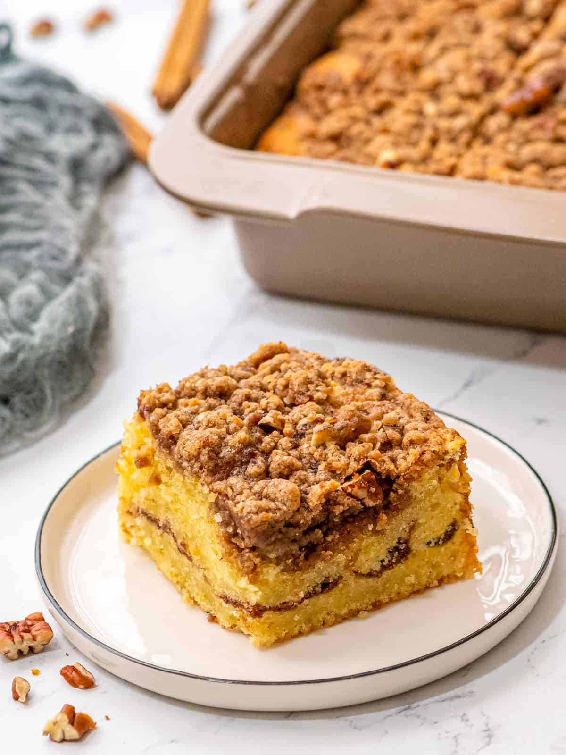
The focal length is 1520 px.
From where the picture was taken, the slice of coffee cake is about 45.0 cm away.
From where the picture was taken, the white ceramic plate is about 45.9 cm away.
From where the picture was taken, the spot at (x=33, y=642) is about 47.8 cm away.
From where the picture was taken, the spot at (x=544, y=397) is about 58.4 cm away.
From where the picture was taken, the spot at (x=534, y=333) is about 61.8 cm away.
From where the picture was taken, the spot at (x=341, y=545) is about 46.4 cm away.
